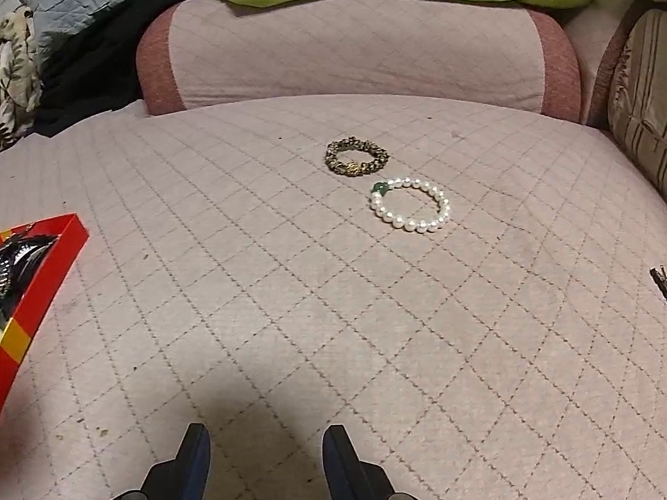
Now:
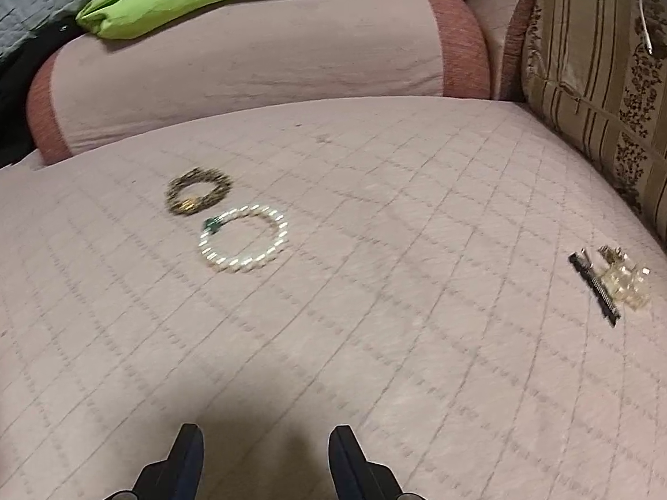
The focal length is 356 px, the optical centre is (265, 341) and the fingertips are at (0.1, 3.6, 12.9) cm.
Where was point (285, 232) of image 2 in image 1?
[448, 207]
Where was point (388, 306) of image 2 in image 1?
[536, 281]
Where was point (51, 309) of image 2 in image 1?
[208, 238]
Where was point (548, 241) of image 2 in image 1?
[636, 255]
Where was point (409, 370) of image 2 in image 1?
[555, 332]
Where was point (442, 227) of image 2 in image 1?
[564, 228]
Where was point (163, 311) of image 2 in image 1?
[347, 254]
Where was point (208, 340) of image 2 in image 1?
[399, 284]
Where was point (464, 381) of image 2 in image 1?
[591, 346]
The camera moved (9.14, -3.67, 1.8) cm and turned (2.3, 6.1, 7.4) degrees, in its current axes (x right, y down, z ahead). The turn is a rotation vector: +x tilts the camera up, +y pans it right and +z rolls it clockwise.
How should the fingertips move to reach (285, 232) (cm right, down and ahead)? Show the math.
Match in image 1: (448, 207)
Lens distortion: too large to triangulate
Depth ≈ 24.5 cm
Right of the camera ≈ 1.4 cm
Down from the camera ≈ -7.8 cm
From the fingertips = (right, down, depth) - fingertips = (1.4, -7.8, 24.5) - (0.1, 3.6, 12.9) = (1.3, -11.4, 11.6) cm
Between the fingers? no
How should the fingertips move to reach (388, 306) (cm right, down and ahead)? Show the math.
Match in image 1: (536, 281)
Lens distortion: too large to triangulate
Depth ≈ 19.8 cm
Right of the camera ≈ 7.2 cm
Down from the camera ≈ -2.0 cm
From the fingertips = (right, down, depth) - fingertips = (7.2, -2.0, 19.8) - (0.1, 3.6, 12.9) = (7.1, -5.6, 6.9) cm
Between the fingers? no
